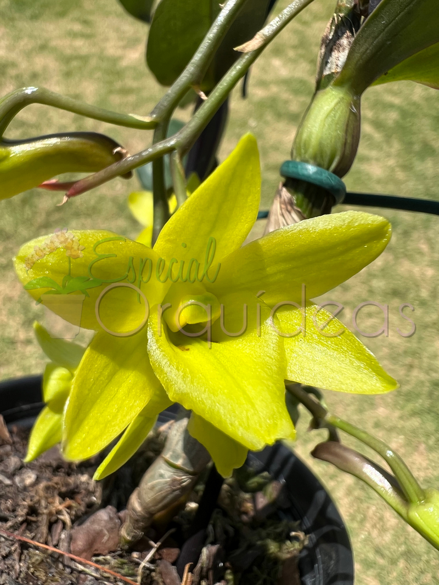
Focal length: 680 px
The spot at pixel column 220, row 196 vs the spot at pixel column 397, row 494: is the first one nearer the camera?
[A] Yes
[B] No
A

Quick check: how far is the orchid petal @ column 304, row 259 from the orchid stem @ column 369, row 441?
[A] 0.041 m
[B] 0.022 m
A

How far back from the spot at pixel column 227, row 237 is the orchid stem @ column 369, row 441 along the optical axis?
0.020 m

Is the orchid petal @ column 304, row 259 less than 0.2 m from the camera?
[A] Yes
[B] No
A

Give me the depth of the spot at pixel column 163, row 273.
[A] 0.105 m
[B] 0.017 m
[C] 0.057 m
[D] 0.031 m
A

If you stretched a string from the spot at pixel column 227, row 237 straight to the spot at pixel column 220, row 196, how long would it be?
0.008 m

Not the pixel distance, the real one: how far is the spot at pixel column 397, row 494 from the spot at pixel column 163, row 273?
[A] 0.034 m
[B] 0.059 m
B

